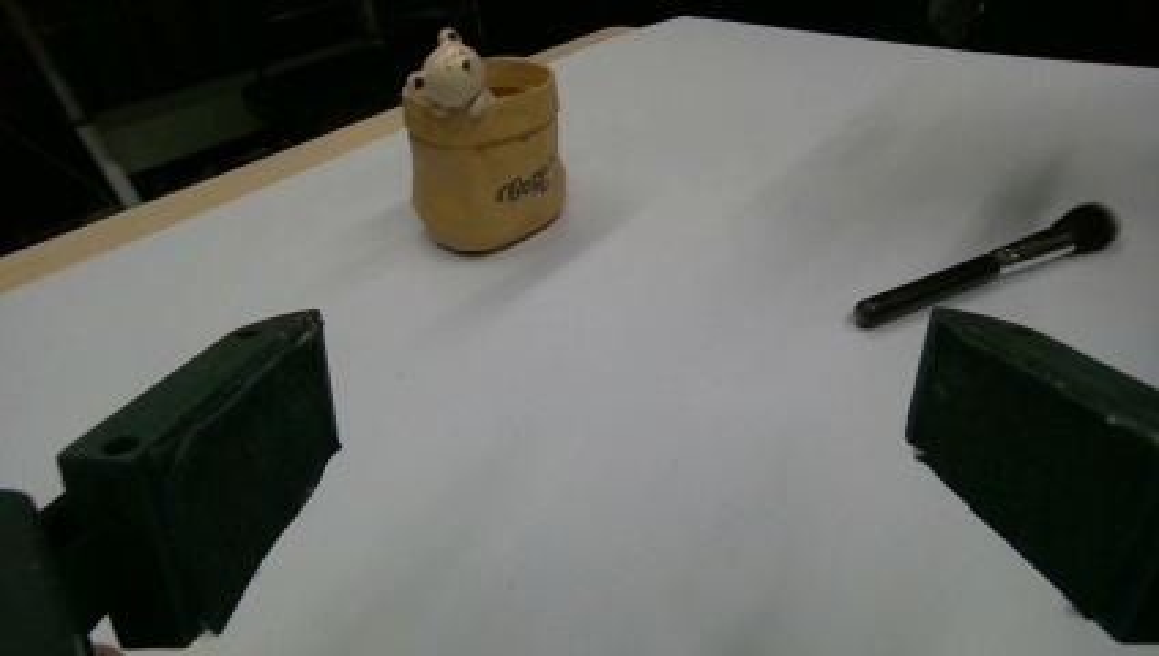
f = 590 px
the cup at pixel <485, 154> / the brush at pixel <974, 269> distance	22.6 centimetres.
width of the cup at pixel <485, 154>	7.1 centimetres.
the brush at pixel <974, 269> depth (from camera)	25.9 centimetres.
